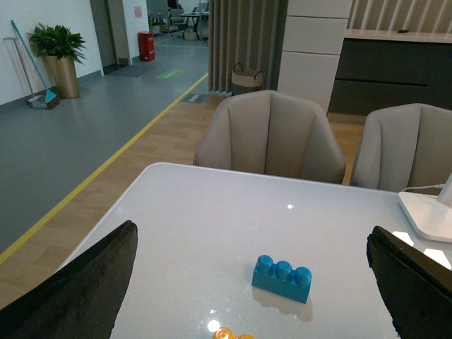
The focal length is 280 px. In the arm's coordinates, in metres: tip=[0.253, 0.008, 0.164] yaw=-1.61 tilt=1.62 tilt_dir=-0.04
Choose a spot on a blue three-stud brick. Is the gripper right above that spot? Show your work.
Blue three-stud brick: at (283, 279)
Going straight down, the gripper lands: below the picture
Gap right in the picture ≈ 0.094 m
Gap up in the picture ≈ 0.241 m
Picture right, in the arm's axes = (cos(yaw), sin(yaw)) = (cos(-1.61), sin(-1.61)) = (-0.039, -0.999)
Picture up, in the arm's axes = (-sin(yaw), cos(yaw)) = (0.999, -0.039)
Move = gap right × picture right + gap up × picture up = 0.094 × (-0.039, -0.999) + 0.241 × (0.999, -0.039) = (0.237, -0.103) m
Goal = tip + move = (0.253, 0.008) + (0.237, -0.103) = (0.490, -0.095) m
Length of the move = √(0.237² + (-0.103)²) = 0.258 m
Lined up (within 0.02 m)? 0.258 ≥ 0.02, so no
